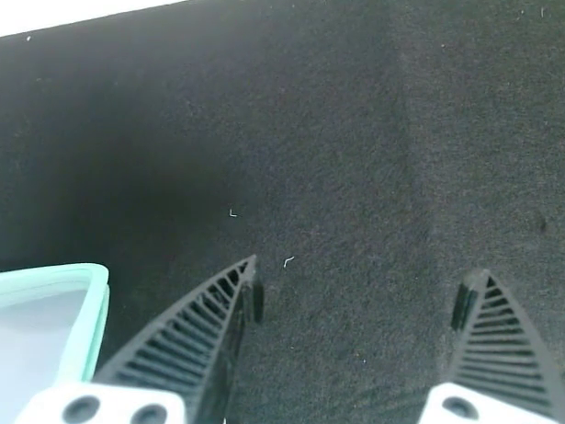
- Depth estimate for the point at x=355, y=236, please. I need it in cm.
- The point at x=355, y=236 sits about 28.0 cm away.
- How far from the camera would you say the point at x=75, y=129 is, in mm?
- Around 331 mm.
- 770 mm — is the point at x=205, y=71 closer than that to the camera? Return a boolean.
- true
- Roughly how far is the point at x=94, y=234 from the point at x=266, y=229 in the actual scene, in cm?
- Approximately 13.1 cm.
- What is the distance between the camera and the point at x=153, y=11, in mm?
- I'd say 341 mm.
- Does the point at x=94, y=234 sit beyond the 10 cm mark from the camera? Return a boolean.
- true
